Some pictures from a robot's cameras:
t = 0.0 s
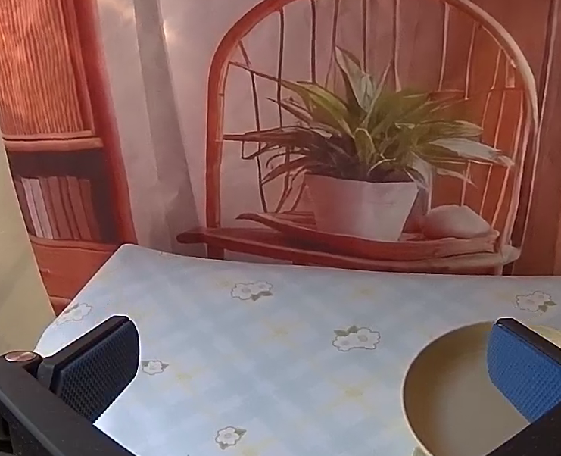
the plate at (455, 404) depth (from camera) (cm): 45
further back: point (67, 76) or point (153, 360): point (67, 76)
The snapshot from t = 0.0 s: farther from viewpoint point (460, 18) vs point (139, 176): point (139, 176)
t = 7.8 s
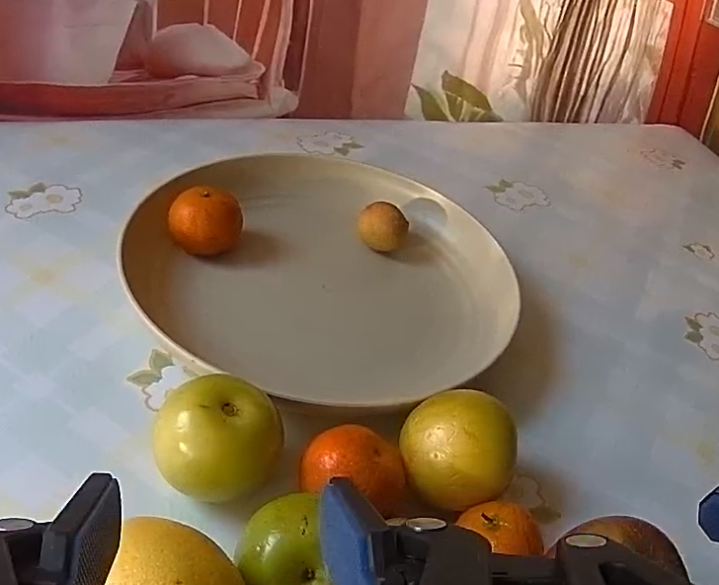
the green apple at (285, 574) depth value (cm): 21
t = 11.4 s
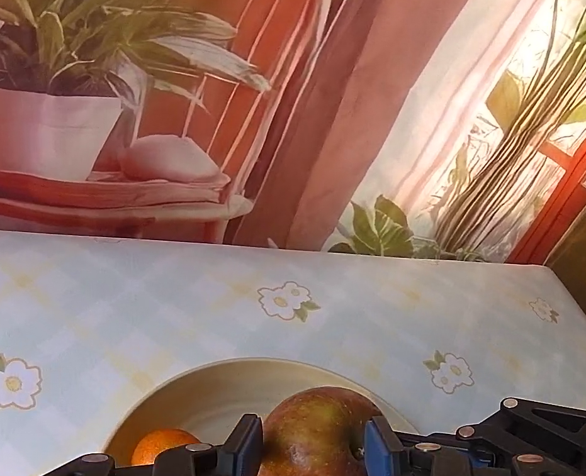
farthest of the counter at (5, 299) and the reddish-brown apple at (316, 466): counter
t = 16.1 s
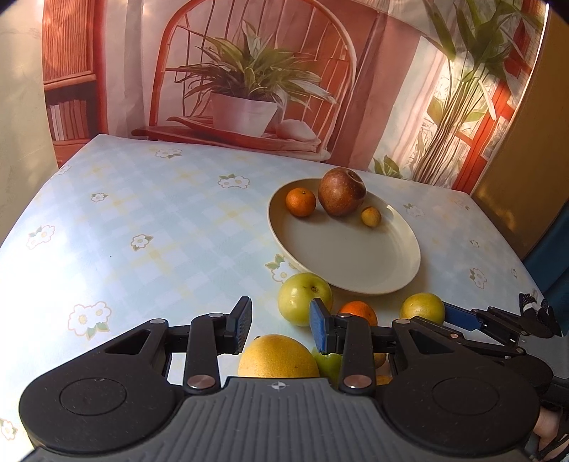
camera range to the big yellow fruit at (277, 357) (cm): 16
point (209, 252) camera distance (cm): 27
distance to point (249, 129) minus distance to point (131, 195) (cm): 22
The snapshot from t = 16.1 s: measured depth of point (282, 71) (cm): 44
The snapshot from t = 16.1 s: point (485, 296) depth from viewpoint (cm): 30
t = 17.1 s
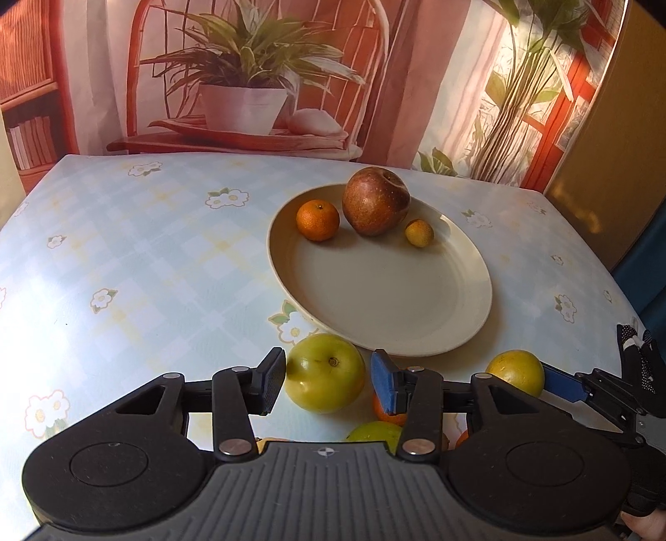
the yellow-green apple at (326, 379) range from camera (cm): 16
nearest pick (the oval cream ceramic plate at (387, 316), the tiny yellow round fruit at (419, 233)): oval cream ceramic plate
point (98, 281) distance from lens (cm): 21
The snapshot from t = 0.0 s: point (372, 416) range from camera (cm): 45
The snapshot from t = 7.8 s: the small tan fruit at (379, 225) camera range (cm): 39
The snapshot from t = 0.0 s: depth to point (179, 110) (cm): 70
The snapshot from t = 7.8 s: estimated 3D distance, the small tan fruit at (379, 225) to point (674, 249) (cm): 23
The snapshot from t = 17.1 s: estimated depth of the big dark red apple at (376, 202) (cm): 26
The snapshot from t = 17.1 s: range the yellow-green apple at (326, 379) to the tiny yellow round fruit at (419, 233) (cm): 18
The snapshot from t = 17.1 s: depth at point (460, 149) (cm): 54
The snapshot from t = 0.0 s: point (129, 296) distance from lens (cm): 62
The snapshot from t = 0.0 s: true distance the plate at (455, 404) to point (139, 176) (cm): 50
